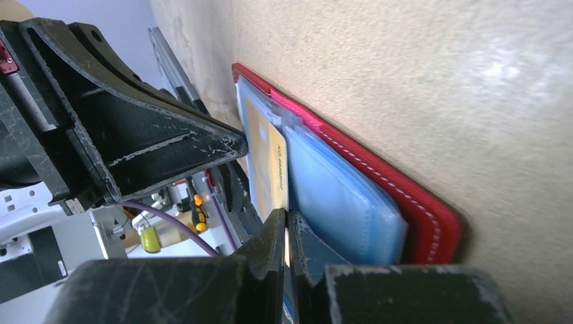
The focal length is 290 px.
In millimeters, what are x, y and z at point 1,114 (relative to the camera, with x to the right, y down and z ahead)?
(-138, -25, 137)

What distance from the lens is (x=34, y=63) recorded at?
14.0 centimetres

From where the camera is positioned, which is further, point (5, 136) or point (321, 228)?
point (5, 136)

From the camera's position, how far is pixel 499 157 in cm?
5.8

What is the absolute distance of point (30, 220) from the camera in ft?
1.049

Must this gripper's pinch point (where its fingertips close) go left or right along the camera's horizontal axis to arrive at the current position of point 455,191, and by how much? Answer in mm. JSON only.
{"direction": "right", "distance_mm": 41}

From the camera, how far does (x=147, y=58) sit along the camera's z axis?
56.4cm

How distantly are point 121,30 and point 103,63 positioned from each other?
16.93 inches

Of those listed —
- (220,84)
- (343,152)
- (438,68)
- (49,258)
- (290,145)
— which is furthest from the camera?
(49,258)

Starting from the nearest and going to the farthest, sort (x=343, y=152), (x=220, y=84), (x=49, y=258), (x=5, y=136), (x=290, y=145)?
1. (x=343, y=152)
2. (x=290, y=145)
3. (x=5, y=136)
4. (x=220, y=84)
5. (x=49, y=258)

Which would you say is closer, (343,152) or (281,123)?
(343,152)

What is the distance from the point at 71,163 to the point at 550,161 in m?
0.199

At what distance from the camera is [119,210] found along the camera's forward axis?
1.098 meters

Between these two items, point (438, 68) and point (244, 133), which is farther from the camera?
point (244, 133)

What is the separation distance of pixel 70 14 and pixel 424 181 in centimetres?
59.7

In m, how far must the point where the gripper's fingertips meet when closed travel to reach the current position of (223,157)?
0.065

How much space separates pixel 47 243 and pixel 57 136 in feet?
3.690

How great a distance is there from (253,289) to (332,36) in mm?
79

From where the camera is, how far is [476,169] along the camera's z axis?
63mm

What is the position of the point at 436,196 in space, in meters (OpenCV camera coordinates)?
(0.037, 0.008, 0.075)

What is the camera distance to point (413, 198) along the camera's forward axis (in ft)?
0.257

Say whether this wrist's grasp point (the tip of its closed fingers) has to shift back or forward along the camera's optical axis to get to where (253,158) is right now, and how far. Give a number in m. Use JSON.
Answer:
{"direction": "forward", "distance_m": 0.037}

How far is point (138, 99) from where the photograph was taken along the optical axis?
0.525 ft

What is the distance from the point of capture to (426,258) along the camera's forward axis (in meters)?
0.080

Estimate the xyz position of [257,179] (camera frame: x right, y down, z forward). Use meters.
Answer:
(-0.023, 0.009, 0.191)

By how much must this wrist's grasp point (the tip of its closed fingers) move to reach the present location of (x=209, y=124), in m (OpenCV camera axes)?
(-0.048, -0.051, 0.030)

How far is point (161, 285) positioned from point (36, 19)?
0.172 meters
